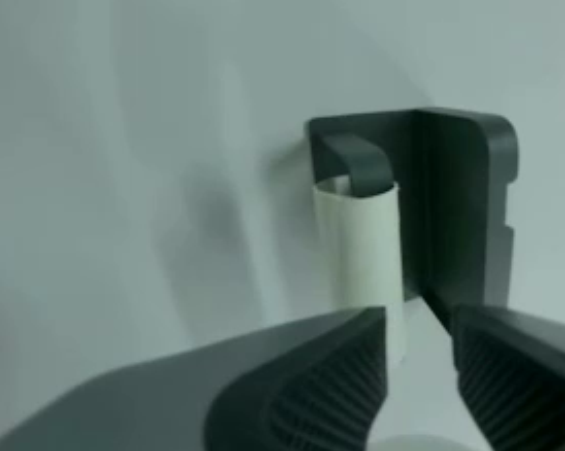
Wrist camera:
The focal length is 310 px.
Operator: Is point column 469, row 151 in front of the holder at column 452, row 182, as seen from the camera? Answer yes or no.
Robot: yes
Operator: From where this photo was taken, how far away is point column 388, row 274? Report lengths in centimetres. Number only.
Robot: 14.7
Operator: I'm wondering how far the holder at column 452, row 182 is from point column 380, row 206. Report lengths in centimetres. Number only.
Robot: 6.3
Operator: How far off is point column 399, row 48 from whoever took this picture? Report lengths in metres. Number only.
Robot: 0.178
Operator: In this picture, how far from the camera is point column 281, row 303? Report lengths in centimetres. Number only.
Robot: 25.0
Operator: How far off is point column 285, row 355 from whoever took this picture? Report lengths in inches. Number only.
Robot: 3.1
